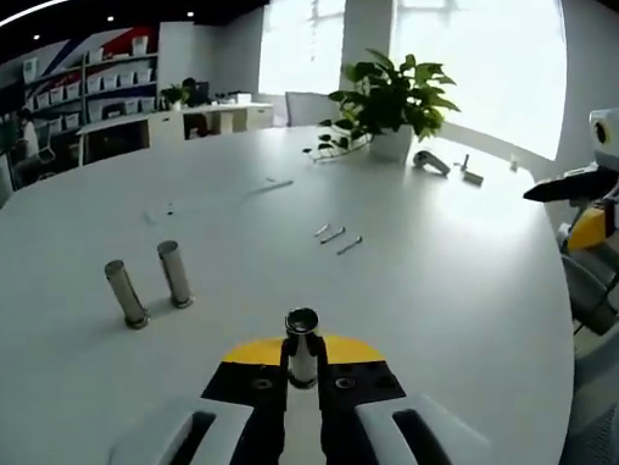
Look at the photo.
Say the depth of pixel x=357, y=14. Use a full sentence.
The z-distance from the camera to pixel x=357, y=14 is 2.024m.
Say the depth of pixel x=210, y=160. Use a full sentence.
The z-distance from the camera to pixel x=210, y=160 is 0.631m.
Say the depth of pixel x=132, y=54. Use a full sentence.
The z-distance from the camera to pixel x=132, y=54 is 2.918m.
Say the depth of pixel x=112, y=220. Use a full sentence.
The z-distance from the camera to pixel x=112, y=220 is 0.336m.
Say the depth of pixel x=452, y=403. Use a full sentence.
The z-distance from the camera to pixel x=452, y=403 is 0.150m.
